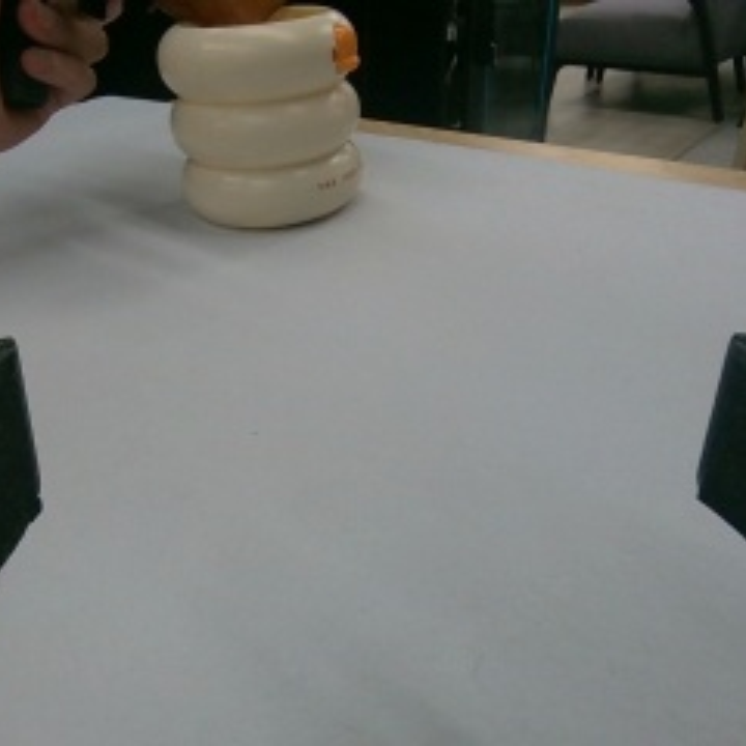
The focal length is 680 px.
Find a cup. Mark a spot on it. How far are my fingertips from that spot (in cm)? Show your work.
Where the fingertips would meet: pixel (372, 412), depth ≈ 11.2 cm
Cup: pixel (268, 132), depth ≈ 33.3 cm
Ahead = object depth - fingertip depth = 33.3 - 11.2 = 22.1 cm
Right of the fingertips ≈ -3.4 cm
Down from the fingertips ≈ -12.5 cm
Straight-line distance = √(ahead² + right² + down²) = √(22.1² + (-3.4)² + (-12.5)²) = 25.6 cm
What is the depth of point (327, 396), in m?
0.236
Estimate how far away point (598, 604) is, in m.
0.159
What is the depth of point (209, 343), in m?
0.273
